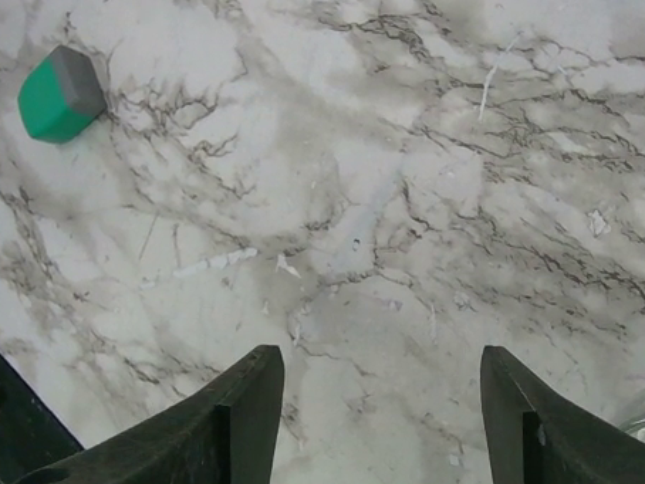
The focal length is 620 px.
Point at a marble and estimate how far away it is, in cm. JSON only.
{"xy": [434, 154], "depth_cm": 29.3}
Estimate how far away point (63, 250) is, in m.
0.395
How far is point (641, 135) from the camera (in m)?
0.255
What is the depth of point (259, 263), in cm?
33.1
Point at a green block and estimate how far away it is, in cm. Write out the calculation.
Position in the image: (61, 97)
Opposite edges: (26, 129), (91, 68)
Size in pixels = sqrt((91 - 26)^2 + (129 - 68)^2) = 89 px
Real size: about 5.6 cm
Depth = focal length * real size / size in pixels = 620 * 5.6 / 89 = 39.0 cm
